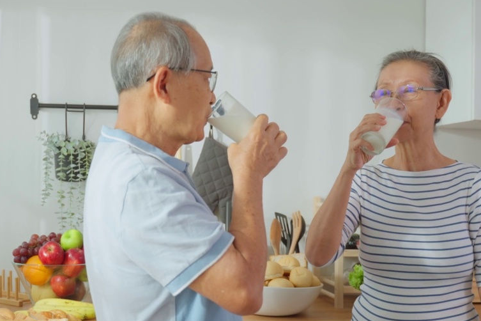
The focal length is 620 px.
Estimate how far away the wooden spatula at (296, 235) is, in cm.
251.2
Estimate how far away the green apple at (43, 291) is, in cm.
199.7
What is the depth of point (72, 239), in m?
2.04
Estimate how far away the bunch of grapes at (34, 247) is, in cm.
205.9
